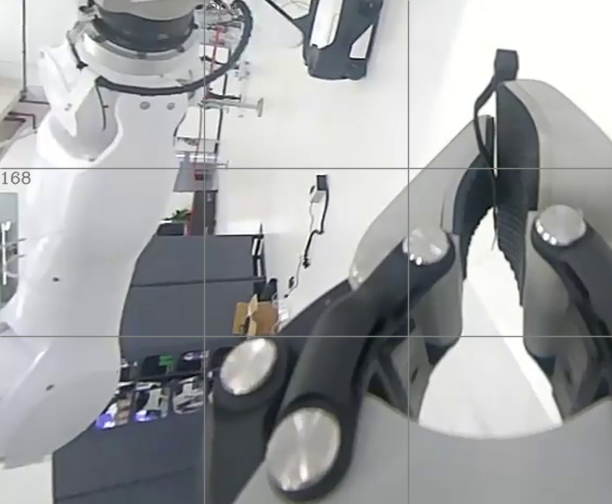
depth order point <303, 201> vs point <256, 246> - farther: point <256, 246>
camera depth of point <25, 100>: 21.7 ft
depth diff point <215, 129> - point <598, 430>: 21.0 ft
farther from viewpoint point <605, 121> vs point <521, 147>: point <605, 121>
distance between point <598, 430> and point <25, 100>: 24.5 ft
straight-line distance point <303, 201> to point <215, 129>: 8.3 ft
